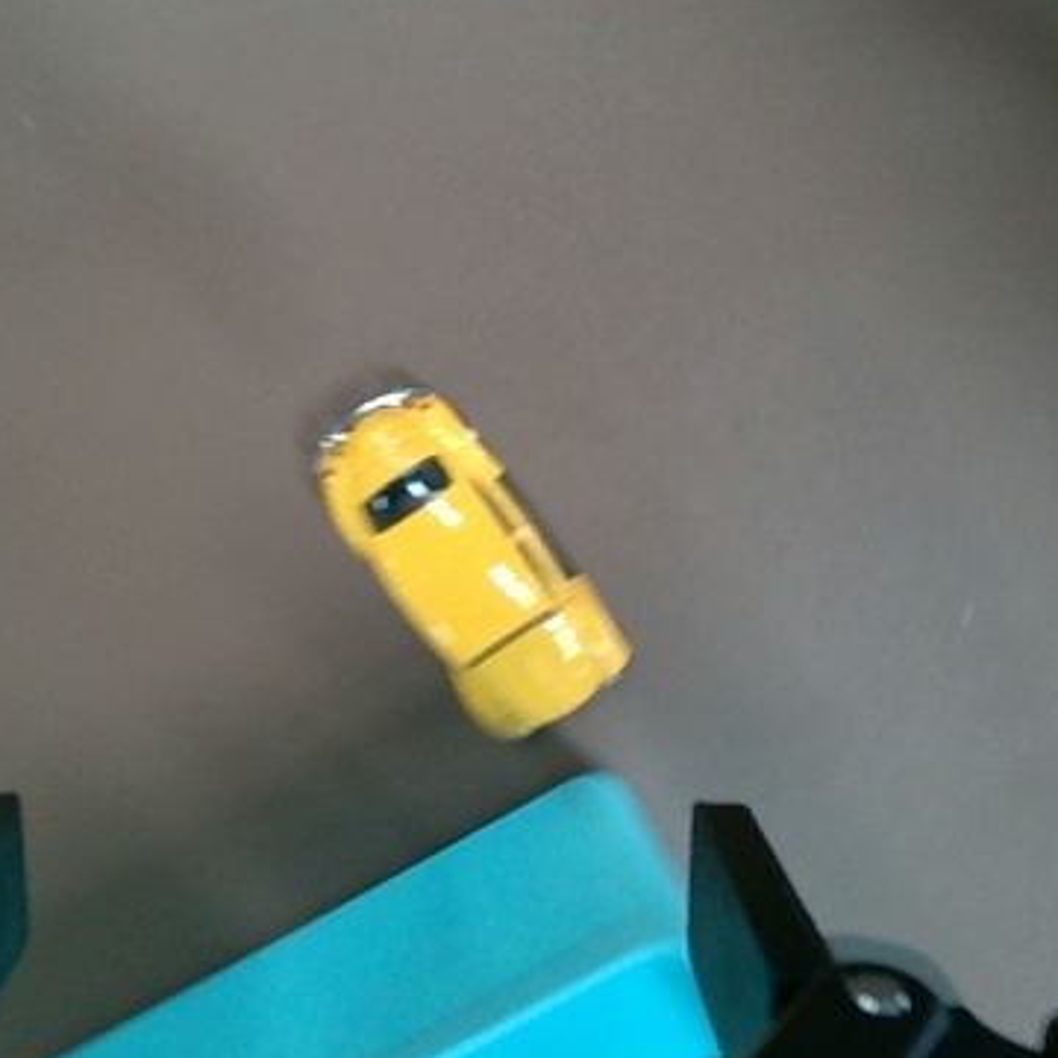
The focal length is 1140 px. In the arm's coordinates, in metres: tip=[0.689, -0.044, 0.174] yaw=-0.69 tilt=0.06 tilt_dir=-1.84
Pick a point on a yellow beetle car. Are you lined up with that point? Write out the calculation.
Yellow beetle car: pixel (465, 556)
Spot straight below the gripper: (382, 539)
Error right in the picture ~ 0.023 m
Error up in the picture ~ -0.004 m
Picture right, in the arm's axes = (cos(yaw), sin(yaw)) = (cos(-0.69), sin(-0.69)) = (0.771, -0.637)
Picture up, in the arm's axes = (-sin(yaw), cos(yaw)) = (0.637, 0.771)
Move = error right * picture right + error up * picture up = 0.023 * (0.771, -0.637) + (-0.004) * (0.637, 0.771) = (0.015, -0.018) m
Target = tip + move = (0.689, -0.044) + (0.015, -0.018) = (0.704, -0.062) m
Distance to move = sqrt(0.015**2 + (-0.018)**2) = 0.023 m
Lined up (within 0.02 m)? 0.023 >= 0.02, so no
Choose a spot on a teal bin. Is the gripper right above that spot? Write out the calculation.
Teal bin: pixel (436, 983)
Spot straight below the gripper: (382, 539)
Error right in the picture ~ 0.012 m
Error up in the picture ~ -0.101 m
Picture right, in the arm's axes = (cos(yaw), sin(yaw)) = (cos(-0.69), sin(-0.69)) = (0.771, -0.637)
Picture up, in the arm's axes = (-sin(yaw), cos(yaw)) = (0.637, 0.771)
Move = error right * picture right + error up * picture up = 0.012 * (0.771, -0.637) + (-0.101) * (0.637, 0.771) = (-0.055, -0.086) m
Target = tip + move = (0.689, -0.044) + (-0.055, -0.086) = (0.634, -0.130) m
Distance to move = sqrt((-0.055)**2 + (-0.086)**2) = 0.102 m
Lined up (within 0.02 m)? 0.102 >= 0.02, so no
